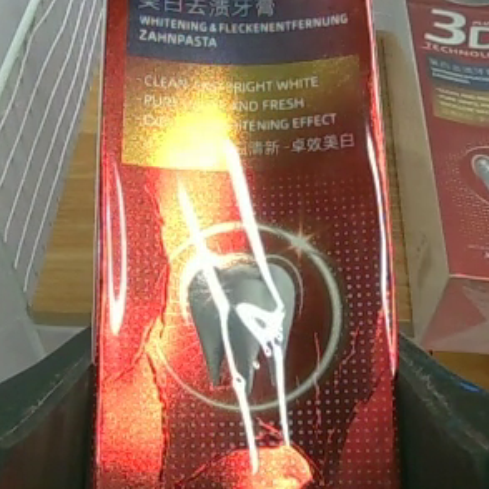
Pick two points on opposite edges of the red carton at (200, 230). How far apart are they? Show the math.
Physical span ≈ 5.2 cm
Opposite edges: (98, 230), (388, 230)
Span in pixels = 388 − 98 = 290 px
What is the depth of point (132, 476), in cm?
10.4
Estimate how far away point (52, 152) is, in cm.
25.1
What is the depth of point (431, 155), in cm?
22.7
